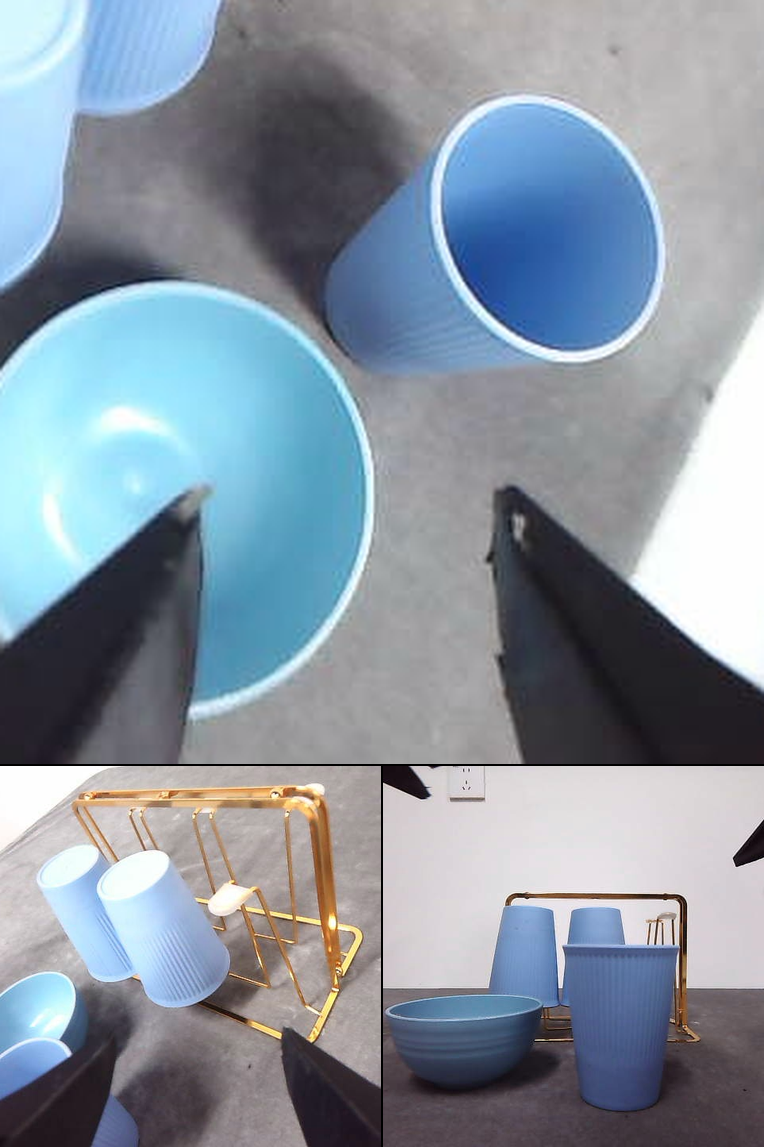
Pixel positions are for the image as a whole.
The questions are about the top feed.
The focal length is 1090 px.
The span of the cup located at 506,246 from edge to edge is 10.8 centimeters.
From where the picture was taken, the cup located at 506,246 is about 39.3 centimeters away.
